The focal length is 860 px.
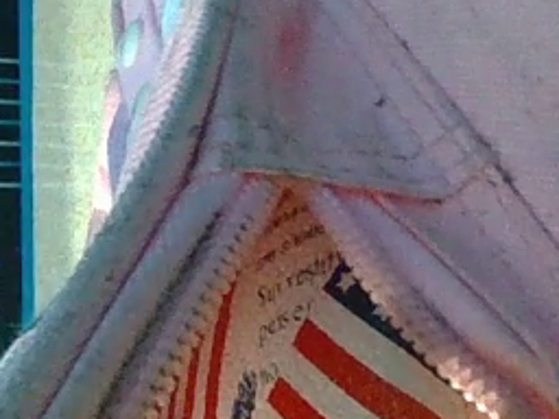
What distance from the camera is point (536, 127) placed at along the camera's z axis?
107 millimetres

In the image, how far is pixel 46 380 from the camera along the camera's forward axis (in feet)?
0.253

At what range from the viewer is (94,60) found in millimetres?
593

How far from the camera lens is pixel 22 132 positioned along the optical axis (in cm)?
77.7

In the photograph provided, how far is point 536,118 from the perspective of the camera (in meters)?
0.107

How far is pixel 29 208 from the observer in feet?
2.499

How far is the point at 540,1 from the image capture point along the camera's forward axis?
0.109 metres
